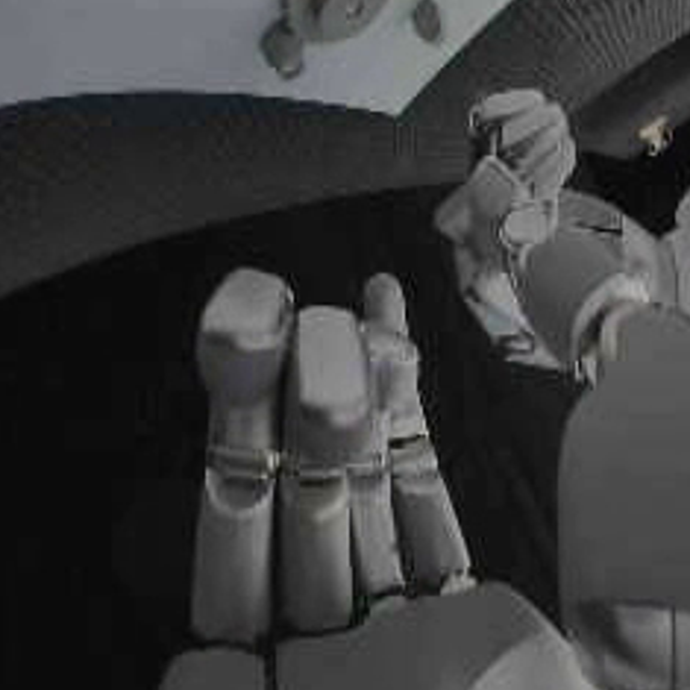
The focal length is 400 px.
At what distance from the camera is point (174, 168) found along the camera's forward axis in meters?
0.255

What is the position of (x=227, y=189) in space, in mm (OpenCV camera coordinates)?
(-98, -98, 316)

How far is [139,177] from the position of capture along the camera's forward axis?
0.240 metres

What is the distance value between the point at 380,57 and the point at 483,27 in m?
0.092

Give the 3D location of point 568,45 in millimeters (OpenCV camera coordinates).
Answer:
(221, -268, 336)

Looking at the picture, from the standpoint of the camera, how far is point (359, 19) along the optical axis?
18.1 centimetres

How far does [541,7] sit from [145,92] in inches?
11.73

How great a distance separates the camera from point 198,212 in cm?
32.0

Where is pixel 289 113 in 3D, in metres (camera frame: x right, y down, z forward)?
(-0.045, -0.129, 0.270)

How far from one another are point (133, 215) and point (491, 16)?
0.937 feet

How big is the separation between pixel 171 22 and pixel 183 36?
11 mm

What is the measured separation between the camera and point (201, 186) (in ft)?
0.953

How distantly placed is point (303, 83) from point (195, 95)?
7.2 cm

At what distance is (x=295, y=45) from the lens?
7.34 inches

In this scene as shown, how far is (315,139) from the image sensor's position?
32.0cm

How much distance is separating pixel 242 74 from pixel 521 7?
218mm

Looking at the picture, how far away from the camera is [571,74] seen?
41.7 centimetres

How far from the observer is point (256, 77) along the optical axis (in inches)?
8.58
